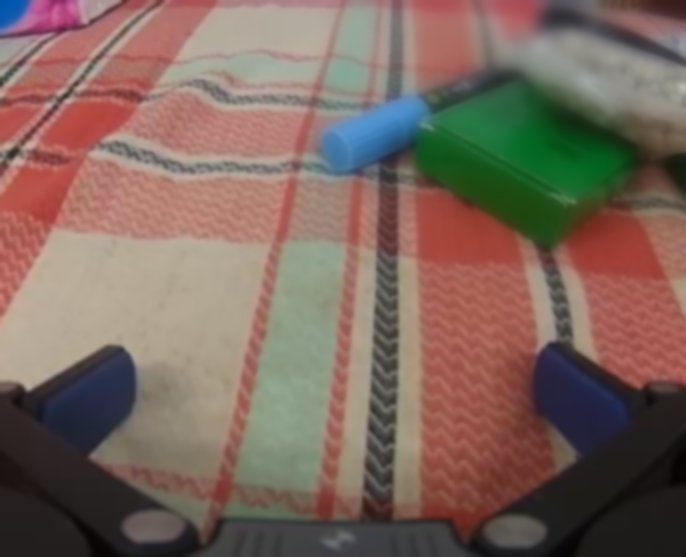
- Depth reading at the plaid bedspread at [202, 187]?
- 19.9 centimeters.
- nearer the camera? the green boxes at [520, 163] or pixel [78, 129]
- The green boxes at [520, 163].
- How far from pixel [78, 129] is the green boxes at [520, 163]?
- 17.1 centimeters.
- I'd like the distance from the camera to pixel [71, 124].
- 22.8 centimeters.
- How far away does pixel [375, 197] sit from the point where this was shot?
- 19.6 centimeters.
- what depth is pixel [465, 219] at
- 19.0 centimeters.
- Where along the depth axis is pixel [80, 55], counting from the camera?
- 28.0 centimeters.
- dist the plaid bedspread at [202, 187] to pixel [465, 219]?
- 8.7 centimeters.
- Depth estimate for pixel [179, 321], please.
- 15.8 centimeters.
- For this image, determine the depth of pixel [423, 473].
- 12.7 centimeters.
